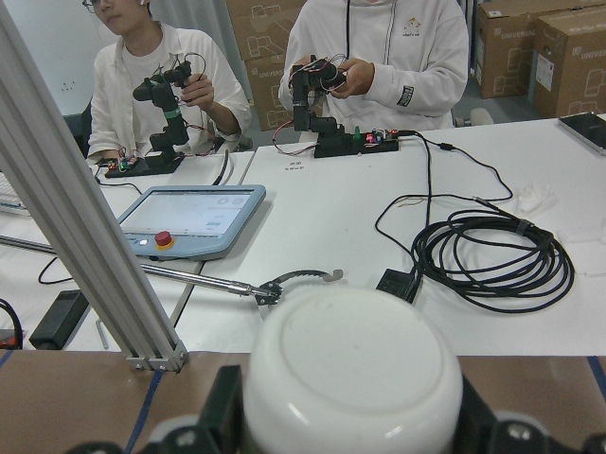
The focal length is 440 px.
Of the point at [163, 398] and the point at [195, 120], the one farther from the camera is the point at [195, 120].
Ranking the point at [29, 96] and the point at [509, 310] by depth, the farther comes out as the point at [509, 310].
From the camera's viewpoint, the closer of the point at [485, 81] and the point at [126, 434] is the point at [126, 434].
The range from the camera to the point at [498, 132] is 99.0 centimetres.
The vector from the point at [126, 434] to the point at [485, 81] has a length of 287.6 centimetres.
